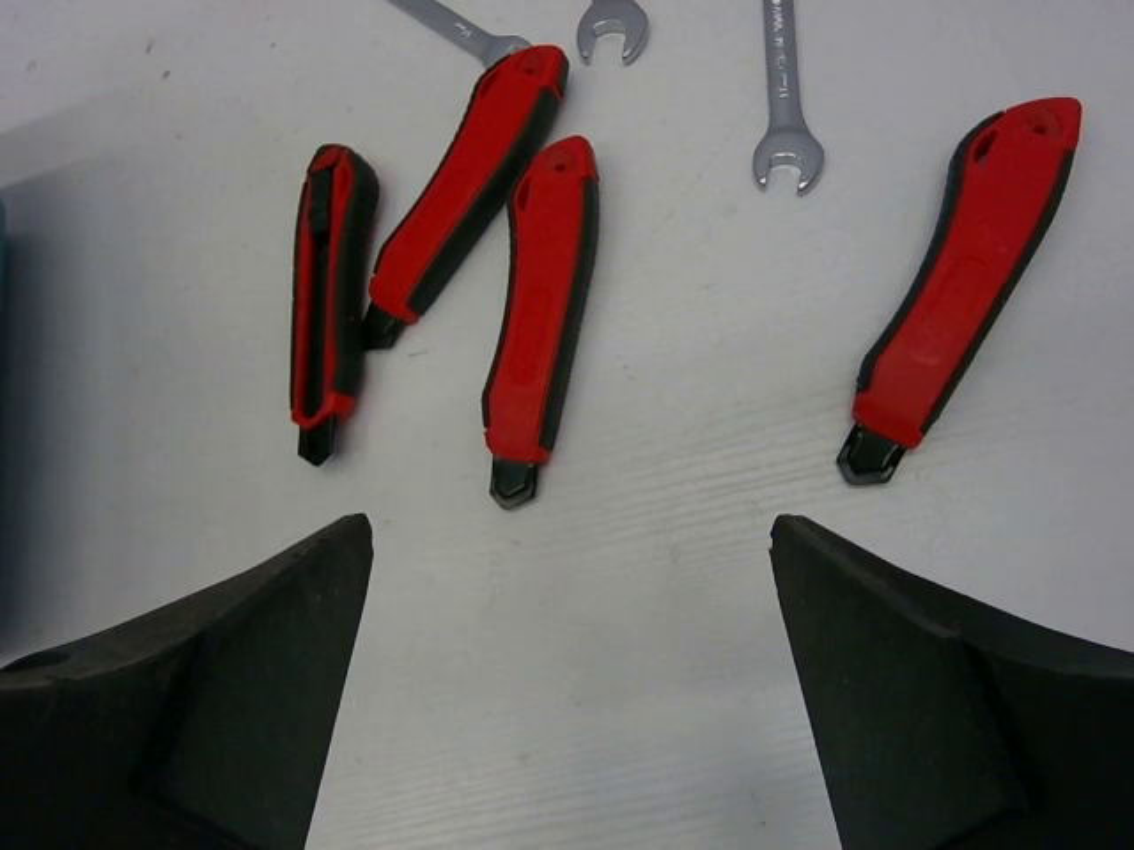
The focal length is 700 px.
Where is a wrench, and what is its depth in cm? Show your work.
Position in the image: (631, 27)
Endpoints: (578, 32), (647, 32)
Apparent size = 647 - 578 = 69 px
Actual size: about 3.4 cm
Depth = focal length * actual size / apparent size = 700 * 3.4 / 69 = 34.5 cm
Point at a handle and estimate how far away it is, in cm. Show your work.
Position in the image: (1010, 169)
Endpoints: (874, 482), (1040, 101)
Apparent size = sqrt((1040 - 874)^2 + (482 - 101)^2) = 416 px
Actual size: about 15.3 cm
Depth = focal length * actual size / apparent size = 700 * 15.3 / 416 = 25.7 cm
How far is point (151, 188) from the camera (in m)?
0.380
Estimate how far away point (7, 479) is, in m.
0.355
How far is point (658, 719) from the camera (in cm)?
25.4
